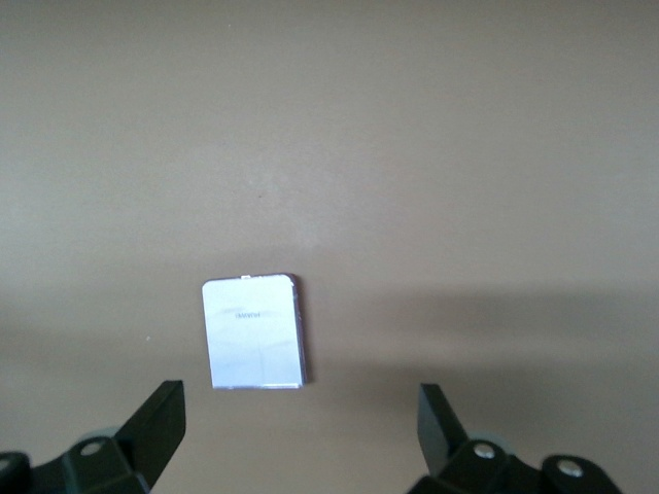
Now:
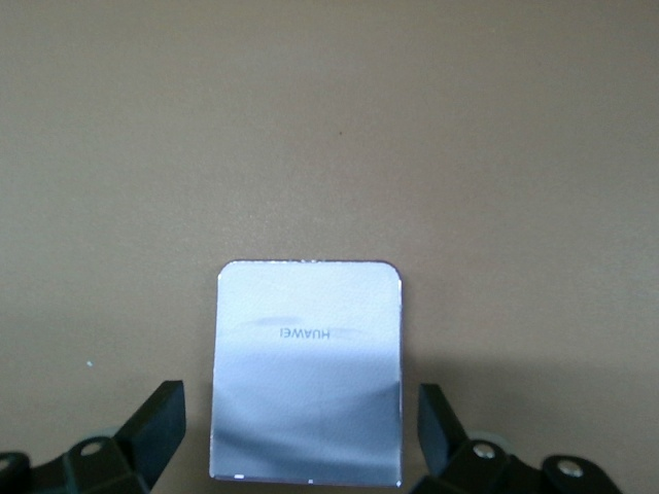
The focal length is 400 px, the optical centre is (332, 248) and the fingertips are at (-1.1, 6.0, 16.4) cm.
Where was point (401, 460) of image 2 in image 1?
[302, 373]
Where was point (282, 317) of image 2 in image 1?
[235, 308]
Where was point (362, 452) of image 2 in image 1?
[282, 370]
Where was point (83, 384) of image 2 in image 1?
[148, 349]
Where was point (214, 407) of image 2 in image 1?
[210, 355]
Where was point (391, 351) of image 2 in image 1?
[291, 320]
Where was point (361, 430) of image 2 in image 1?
[280, 360]
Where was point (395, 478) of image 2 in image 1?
[299, 381]
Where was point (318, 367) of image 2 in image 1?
[256, 331]
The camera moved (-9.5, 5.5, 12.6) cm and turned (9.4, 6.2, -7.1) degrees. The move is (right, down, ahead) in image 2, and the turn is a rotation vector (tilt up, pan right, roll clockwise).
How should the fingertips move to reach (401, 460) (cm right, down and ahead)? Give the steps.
Same point in image 1: (302, 373)
Lens distortion: small
Corrected for the turn = (302, 373) rotated by (-9.4, -6.2, 7.1) degrees = (233, 444)
Parallax in x = 233 - 401 = -168 px
Pixels from centre = 233 - 332 = -99 px
Depth = (focal length * move right - pixels from centre * move ahead) / parallax = (400 * (-9.5) - (-99) * 12.6) / (-168) = (-3800 - (-1247.4)) / (-168) = -2552.6 / (-168) = 15.2 cm
Right of the camera = (x - centre x) * depth / focal length = (401 - 332) * 15.2 / 400 = 2.6 cm
Down from the camera = (y - centre y) * depth / focal length = (460 - 248) * 15.2 / 400 = 8.1 cm
From the fingertips = (right, down, depth) - fingertips = (2.6, 8.1, 15.2) - (-1.1, 6.0, 16.4) = (3.7, 2.1, -1.2) cm
Between the fingers? no
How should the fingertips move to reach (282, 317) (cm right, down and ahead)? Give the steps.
Same point in image 1: (235, 308)
Lens distortion: small
Corrected for the turn = (235, 308) rotated by (-9.4, -6.2, 7.1) degrees = (172, 364)
Parallax in x = 172 - 282 = -110 px
Pixels from centre = 172 - 332 = -160 px
Depth = (focal length * move right - pixels from centre * move ahead) / parallax = (400 * (-9.5) - (-160) * 12.6) / (-110) = (-3800 - (-2016)) / (-110) = -1784 / (-110) = 16.2 cm
Right of the camera = (x - centre x) * depth / focal length = (282 - 332) * 16.2 / 400 = -2.0 cm
Down from the camera = (y - centre y) * depth / focal length = (317 - 248) * 16.2 / 400 = 2.8 cm
From the fingertips = (right, down, depth) - fingertips = (-2.0, 2.8, 16.2) - (-1.1, 6.0, 16.4) = (-0.9, -3.2, -0.2) cm
Between the fingers? no
